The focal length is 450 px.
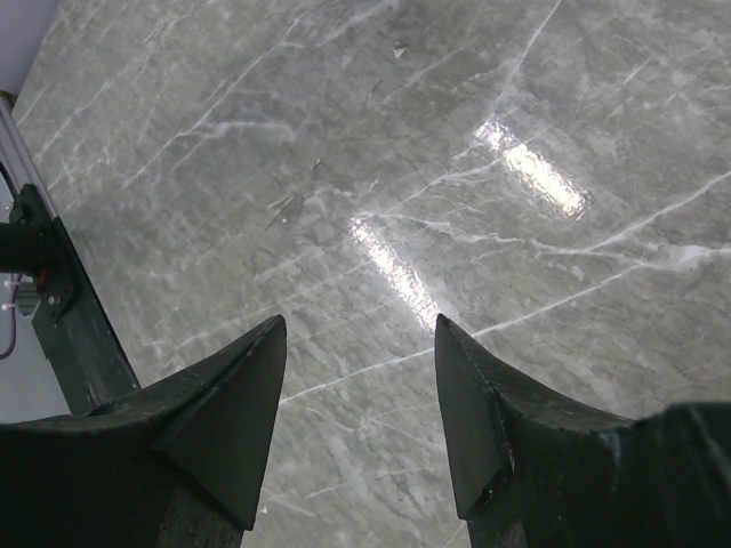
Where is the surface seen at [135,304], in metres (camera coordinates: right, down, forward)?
(-0.258, 0.035, 0.482)

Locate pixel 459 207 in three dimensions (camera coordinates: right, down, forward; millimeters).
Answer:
(57, -43, 301)

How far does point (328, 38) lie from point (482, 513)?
369mm

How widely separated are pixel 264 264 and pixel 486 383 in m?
0.323

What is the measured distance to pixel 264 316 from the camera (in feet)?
1.267

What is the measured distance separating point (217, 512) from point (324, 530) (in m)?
0.303

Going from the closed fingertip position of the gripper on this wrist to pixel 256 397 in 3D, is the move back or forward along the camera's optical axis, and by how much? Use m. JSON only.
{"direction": "back", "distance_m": 0.038}

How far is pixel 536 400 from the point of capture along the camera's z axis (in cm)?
8.0

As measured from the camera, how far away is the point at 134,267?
486 millimetres

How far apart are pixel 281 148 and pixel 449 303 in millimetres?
198

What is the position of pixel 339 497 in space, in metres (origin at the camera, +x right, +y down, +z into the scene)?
(-0.026, 0.172, 0.340)

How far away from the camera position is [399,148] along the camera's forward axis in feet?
1.069

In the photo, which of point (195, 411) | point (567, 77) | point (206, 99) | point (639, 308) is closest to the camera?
point (195, 411)

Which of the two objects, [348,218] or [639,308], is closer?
[639,308]

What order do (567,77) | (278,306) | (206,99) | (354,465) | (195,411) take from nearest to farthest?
(195,411)
(567,77)
(354,465)
(278,306)
(206,99)

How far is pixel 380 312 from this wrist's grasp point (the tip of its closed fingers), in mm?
180

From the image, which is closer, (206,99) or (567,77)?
(567,77)

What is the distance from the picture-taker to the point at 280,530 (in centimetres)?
36.8

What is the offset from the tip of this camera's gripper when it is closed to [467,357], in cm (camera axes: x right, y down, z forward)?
(2.7, 0.1, -4.6)

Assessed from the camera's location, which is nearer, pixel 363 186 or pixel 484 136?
pixel 484 136

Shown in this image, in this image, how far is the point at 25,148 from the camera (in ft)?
2.069

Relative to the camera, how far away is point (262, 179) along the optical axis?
39.3 centimetres

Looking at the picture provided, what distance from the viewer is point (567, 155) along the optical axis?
0.268m

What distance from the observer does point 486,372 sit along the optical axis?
0.095 meters

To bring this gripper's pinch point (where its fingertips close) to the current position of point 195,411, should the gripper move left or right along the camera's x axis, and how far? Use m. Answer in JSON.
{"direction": "left", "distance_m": 0.025}

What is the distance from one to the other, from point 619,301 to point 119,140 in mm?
529

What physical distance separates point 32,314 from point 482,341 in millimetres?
604
